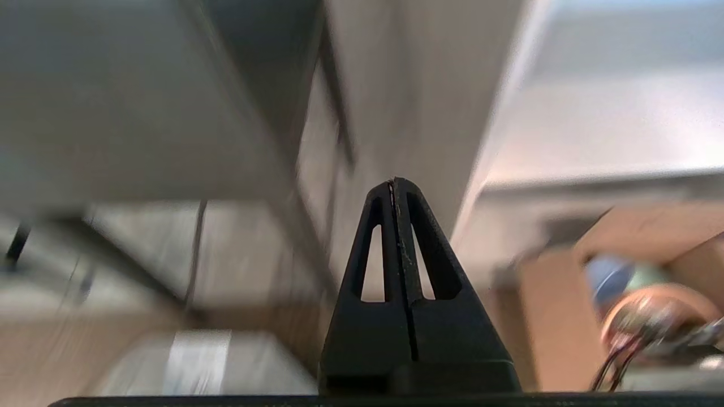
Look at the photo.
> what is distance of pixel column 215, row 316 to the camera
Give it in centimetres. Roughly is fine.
88
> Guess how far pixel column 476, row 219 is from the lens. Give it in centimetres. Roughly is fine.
81
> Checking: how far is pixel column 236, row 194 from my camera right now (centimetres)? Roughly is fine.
38
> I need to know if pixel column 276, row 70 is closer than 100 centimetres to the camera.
Yep.
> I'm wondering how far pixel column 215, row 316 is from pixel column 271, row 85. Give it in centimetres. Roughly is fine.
65
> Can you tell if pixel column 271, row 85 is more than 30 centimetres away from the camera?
Yep.
